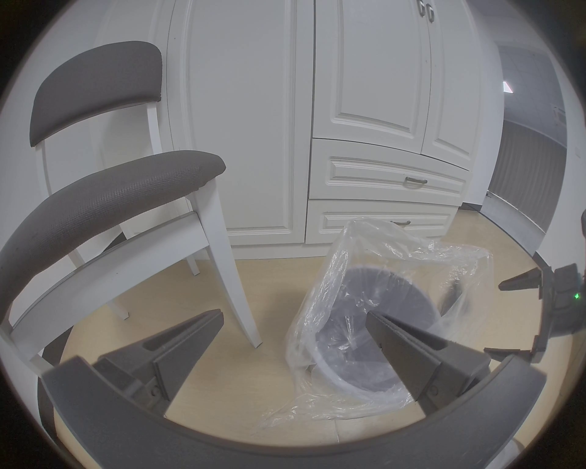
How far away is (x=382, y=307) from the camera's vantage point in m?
0.266

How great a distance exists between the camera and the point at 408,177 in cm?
45.3

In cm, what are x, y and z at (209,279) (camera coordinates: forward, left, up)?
(54.0, 31.3, -16.6)

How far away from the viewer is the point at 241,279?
0.553 meters

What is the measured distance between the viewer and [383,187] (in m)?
0.482

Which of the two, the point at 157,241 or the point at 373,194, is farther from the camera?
the point at 373,194

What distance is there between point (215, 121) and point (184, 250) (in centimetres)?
38.5

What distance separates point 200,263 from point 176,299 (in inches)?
7.12

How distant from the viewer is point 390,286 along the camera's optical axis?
266 mm

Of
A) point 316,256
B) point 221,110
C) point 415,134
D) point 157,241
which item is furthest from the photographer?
point 316,256

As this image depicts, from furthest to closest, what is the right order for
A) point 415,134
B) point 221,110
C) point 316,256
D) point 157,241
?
point 316,256 → point 415,134 → point 221,110 → point 157,241

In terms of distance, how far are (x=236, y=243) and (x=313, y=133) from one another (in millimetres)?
449

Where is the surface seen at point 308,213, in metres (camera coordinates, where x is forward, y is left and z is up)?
(0.525, -0.051, 0.071)

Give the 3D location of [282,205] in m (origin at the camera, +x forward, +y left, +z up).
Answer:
(0.502, 0.033, 0.094)

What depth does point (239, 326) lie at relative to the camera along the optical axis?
0.407 metres

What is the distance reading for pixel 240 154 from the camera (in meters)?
0.400

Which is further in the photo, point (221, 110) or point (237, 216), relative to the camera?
point (237, 216)

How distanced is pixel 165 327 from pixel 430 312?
2.214ft

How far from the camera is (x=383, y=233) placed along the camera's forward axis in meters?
0.184

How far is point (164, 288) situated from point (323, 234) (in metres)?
0.642

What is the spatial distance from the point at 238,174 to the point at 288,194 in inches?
6.36

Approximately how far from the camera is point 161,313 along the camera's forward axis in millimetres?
399
